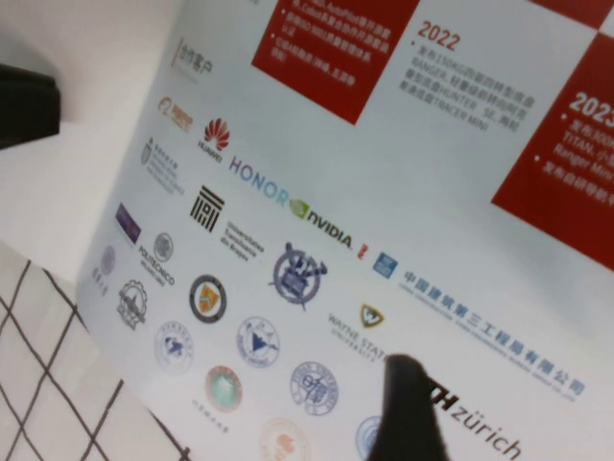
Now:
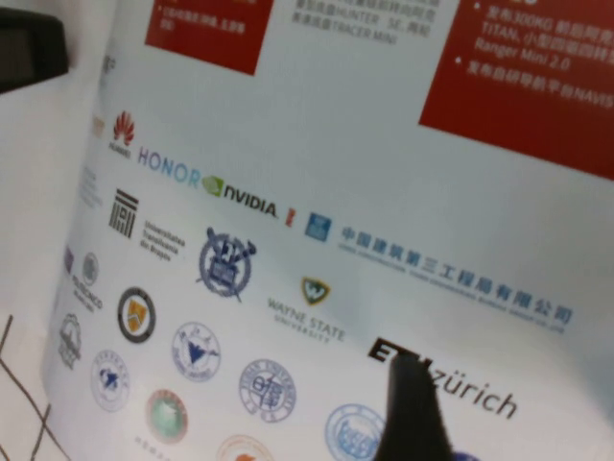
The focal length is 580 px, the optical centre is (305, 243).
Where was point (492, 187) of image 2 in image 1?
out of view
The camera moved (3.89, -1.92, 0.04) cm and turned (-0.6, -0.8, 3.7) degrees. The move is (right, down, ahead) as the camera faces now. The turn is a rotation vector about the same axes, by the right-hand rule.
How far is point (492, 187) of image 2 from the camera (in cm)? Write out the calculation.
In image 1: out of view, so can't triangulate
Depth by eye ~ 12.0 cm
